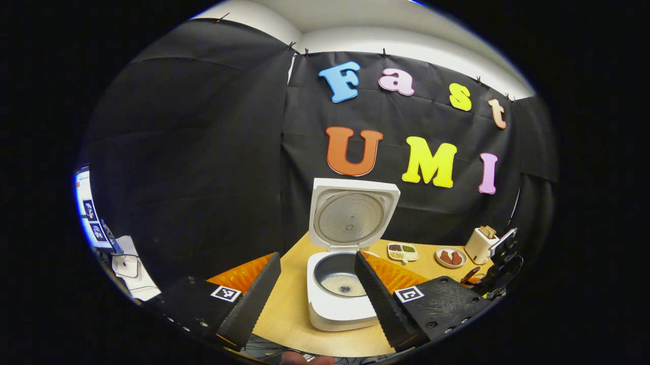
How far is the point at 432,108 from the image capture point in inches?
27.19

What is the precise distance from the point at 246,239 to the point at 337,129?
0.863m

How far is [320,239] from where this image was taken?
1.416 ft

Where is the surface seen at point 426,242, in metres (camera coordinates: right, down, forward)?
(0.627, 0.404, 0.779)

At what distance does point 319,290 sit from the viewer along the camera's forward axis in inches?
11.24

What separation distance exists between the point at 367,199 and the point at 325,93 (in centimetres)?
80.3

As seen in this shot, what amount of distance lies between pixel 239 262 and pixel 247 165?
62.7cm

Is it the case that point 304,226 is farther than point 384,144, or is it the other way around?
point 304,226

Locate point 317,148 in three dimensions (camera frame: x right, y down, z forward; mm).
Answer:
(-37, -227, 893)

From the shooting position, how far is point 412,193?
800 mm

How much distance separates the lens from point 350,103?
81.7 centimetres

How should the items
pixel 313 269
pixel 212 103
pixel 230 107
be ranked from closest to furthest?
pixel 313 269, pixel 212 103, pixel 230 107

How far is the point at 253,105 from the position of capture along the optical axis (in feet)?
2.235

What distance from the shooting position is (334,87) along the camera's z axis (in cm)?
81.2

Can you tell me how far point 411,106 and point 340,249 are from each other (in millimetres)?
902

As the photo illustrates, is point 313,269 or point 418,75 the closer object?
point 313,269

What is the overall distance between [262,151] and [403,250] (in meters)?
0.906

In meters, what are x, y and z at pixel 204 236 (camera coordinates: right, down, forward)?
(-0.557, 0.281, 0.567)

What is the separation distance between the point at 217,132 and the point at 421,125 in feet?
3.393

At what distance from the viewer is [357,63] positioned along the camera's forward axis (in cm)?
73.8

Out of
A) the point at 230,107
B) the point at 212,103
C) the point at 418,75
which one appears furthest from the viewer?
the point at 418,75

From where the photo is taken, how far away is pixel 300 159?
91.5 cm
